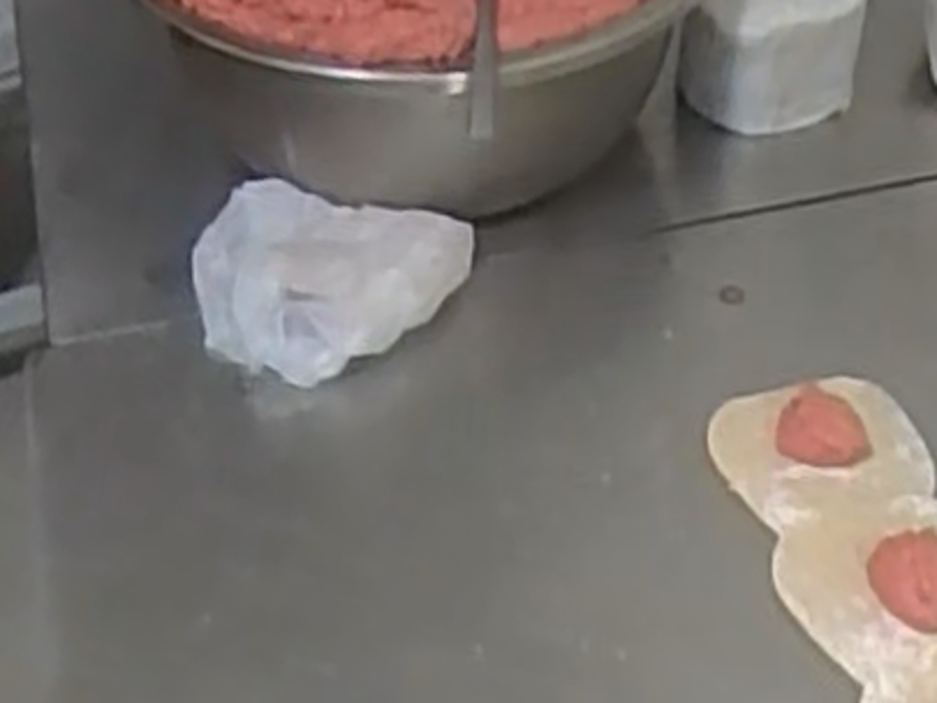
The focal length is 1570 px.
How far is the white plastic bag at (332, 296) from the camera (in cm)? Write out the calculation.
Edges: (191, 273), (471, 273)
True span ≈ 12.5 cm
Apparent span = 471 − 191 = 280 px
Distance = focal length × true span ÷ apparent span = 1570 × 12.5 ÷ 280 = 70.1 cm
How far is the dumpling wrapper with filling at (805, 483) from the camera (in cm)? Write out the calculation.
Edges: (717, 472), (915, 424)
True span ≈ 8.3 cm
Apparent span = √((915 − 717)² + (472 − 424)²) = 204 px
Distance = focal length × true span ÷ apparent span = 1570 × 8.3 ÷ 204 = 63.9 cm
